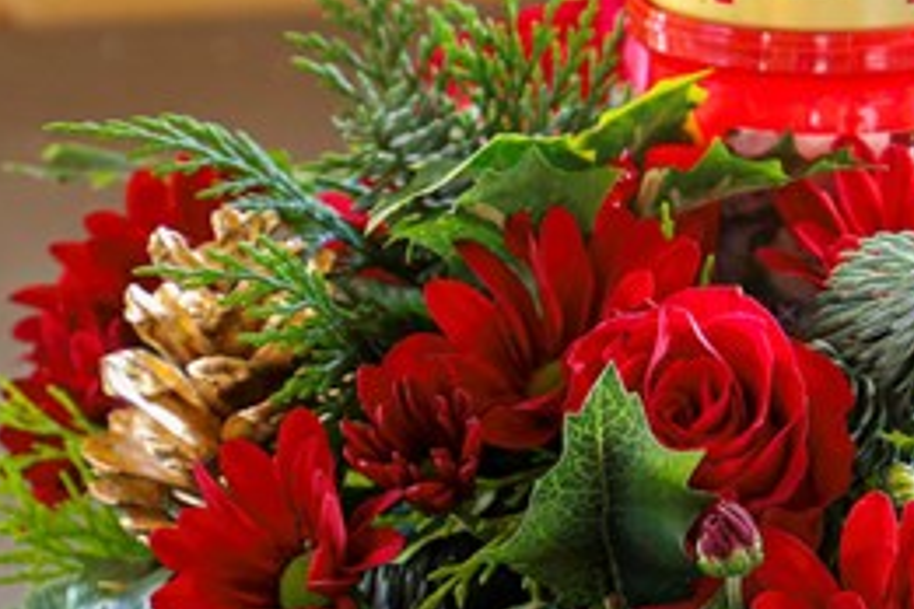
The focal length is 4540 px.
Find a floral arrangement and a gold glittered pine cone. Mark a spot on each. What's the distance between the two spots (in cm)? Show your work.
Floral arrangement: at (800, 533), depth ≈ 85.5 cm
Gold glittered pine cone: at (183, 379), depth ≈ 90.7 cm
Gap in the image plane ≈ 12.6 cm
Depth gap = 90.7 − 85.5 = 5.2 cm
Distance = √(gap in the image plane² + depth gap²) = √(12.6² + 5.2²) = 13.6 cm
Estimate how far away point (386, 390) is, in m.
0.872
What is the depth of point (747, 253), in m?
0.910
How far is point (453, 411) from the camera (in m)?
0.872
